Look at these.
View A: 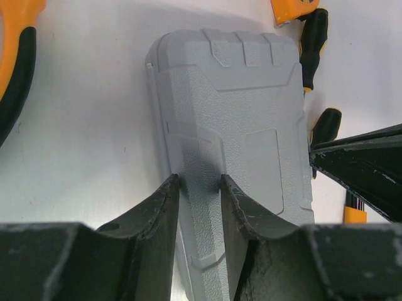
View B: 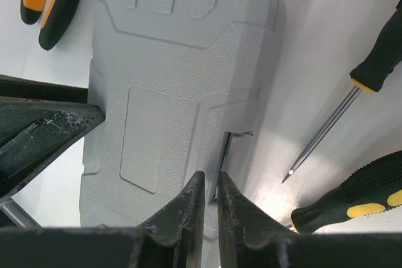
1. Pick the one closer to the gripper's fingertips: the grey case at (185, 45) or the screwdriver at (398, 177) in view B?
the grey case
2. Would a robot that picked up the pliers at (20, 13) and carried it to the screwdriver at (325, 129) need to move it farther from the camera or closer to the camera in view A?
farther
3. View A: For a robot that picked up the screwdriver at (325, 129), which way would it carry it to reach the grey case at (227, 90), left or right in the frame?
left
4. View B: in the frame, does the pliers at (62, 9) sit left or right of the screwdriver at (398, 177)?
left
